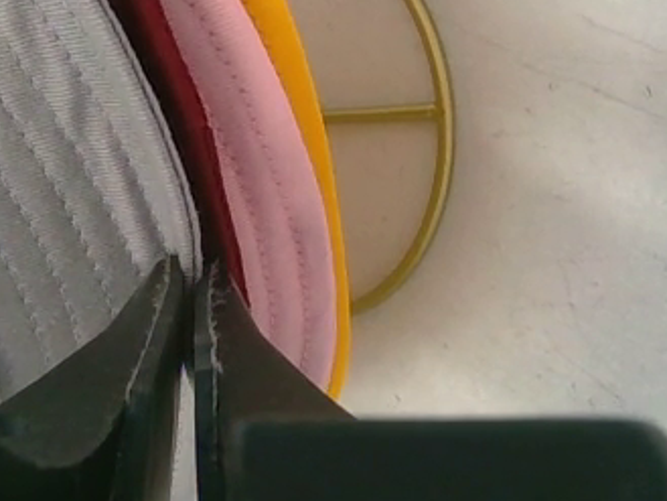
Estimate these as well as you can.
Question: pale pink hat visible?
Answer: Yep.

